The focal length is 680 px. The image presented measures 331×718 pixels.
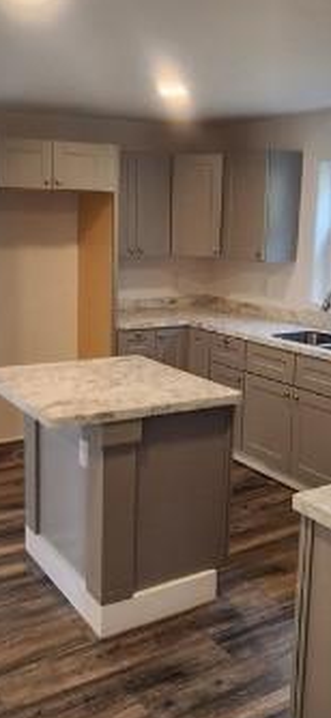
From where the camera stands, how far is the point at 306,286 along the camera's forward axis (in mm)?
4864

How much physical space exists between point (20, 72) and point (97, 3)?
43.1 inches

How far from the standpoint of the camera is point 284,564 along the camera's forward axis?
11.1 ft

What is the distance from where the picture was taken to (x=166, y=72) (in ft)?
11.7

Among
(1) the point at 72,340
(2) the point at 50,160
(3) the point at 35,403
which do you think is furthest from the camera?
(1) the point at 72,340

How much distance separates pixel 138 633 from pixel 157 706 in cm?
44

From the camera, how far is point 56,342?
520cm

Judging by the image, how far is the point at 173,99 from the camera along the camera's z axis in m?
4.31

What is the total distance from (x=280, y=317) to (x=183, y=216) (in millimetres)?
1100

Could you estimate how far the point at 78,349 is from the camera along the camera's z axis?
530cm

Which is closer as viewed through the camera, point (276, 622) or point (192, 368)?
point (276, 622)

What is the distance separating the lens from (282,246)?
4.86 m

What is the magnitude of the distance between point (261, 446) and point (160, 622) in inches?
69.1

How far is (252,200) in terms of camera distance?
16.0ft

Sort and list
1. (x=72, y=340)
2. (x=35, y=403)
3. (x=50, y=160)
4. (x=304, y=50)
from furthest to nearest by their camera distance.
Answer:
1. (x=72, y=340)
2. (x=50, y=160)
3. (x=304, y=50)
4. (x=35, y=403)

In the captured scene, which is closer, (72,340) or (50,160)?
(50,160)

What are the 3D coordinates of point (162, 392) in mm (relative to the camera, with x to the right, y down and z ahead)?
(-18, 130, 2795)

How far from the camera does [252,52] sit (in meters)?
3.19

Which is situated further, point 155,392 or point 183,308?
point 183,308

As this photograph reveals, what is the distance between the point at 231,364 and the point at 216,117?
1.88m

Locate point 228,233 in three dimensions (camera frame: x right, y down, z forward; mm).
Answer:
(462, -943, 5076)

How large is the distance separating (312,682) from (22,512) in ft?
7.73

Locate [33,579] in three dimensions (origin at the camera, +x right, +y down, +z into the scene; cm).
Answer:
(-62, 101, 317)
